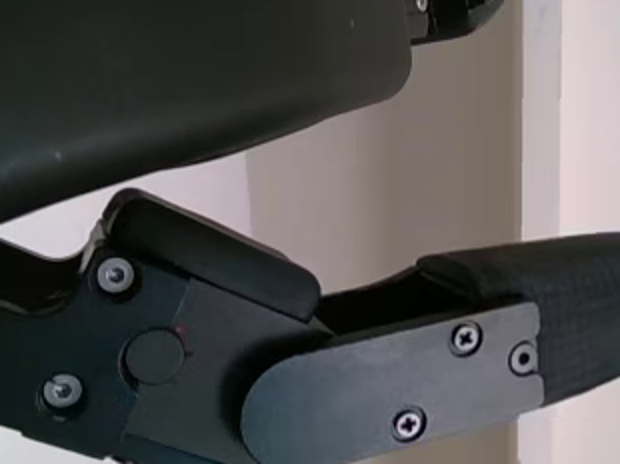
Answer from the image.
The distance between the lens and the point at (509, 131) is 16.9 inches.
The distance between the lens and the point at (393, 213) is 18.3 inches.
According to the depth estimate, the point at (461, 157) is 17.5 inches from the camera.
